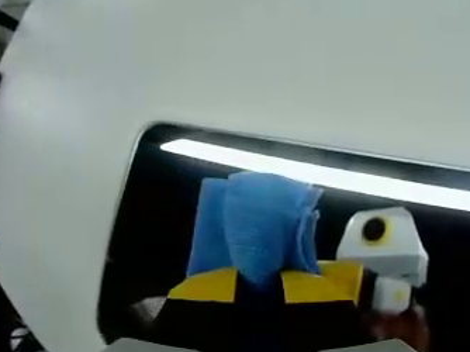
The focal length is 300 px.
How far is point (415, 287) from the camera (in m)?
0.099
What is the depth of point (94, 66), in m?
0.251
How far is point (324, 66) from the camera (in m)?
0.155
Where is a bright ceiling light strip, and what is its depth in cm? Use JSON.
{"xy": [389, 187], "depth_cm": 11.8}
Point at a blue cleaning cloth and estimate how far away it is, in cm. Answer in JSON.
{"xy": [258, 218], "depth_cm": 10.6}
